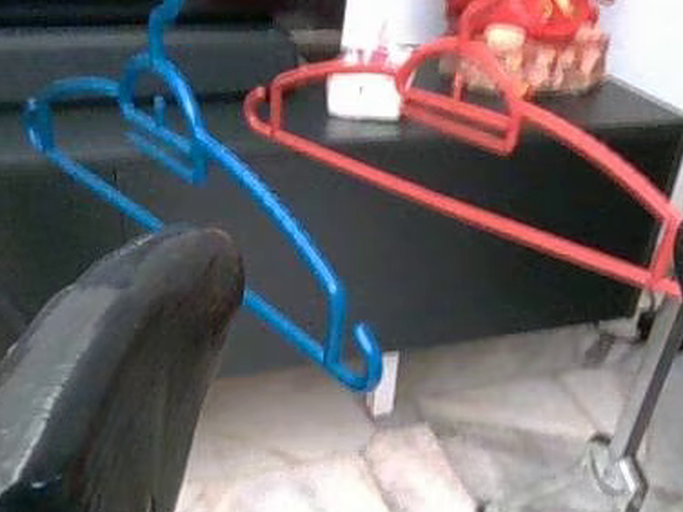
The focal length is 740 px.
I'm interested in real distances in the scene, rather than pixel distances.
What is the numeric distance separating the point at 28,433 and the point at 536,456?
1226 millimetres

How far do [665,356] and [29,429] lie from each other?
0.72 metres

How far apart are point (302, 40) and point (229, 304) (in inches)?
40.11

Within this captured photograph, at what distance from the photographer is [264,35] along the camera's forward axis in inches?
36.77

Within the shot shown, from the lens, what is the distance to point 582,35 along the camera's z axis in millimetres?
1066

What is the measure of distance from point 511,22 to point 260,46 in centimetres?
35.5

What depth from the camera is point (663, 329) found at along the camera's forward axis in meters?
0.68

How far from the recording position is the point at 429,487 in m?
1.13

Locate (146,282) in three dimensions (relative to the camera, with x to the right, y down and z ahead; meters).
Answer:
(-0.020, 0.003, 0.077)

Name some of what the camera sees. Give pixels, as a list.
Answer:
- blue hanger (262,196)
- red hanger (487,140)

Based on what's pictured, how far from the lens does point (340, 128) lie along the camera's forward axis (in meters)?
0.87

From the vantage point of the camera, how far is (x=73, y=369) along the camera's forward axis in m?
0.06

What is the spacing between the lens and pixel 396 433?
1240 mm

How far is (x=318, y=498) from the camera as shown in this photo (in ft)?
3.65

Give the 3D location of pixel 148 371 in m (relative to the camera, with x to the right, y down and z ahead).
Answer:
(-0.019, 0.011, 0.071)
